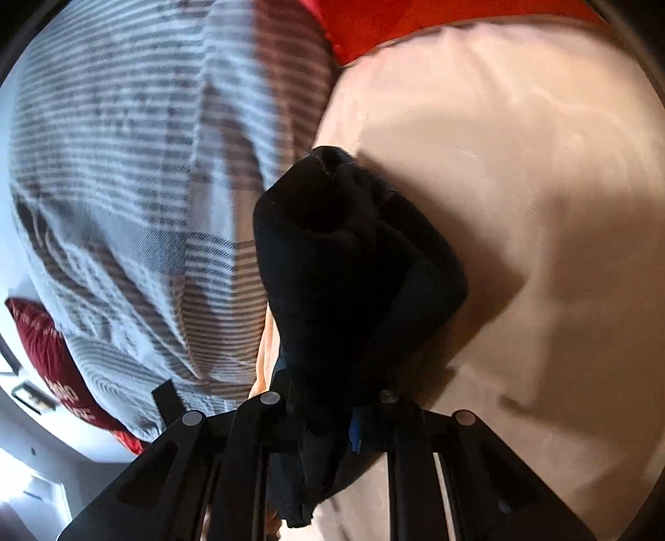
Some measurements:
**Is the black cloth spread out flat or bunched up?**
It's bunched up between the gripper's fingers.

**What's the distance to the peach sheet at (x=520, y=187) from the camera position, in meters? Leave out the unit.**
0.070

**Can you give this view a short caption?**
Gripper holding black cloth over a bed

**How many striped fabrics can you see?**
Just one

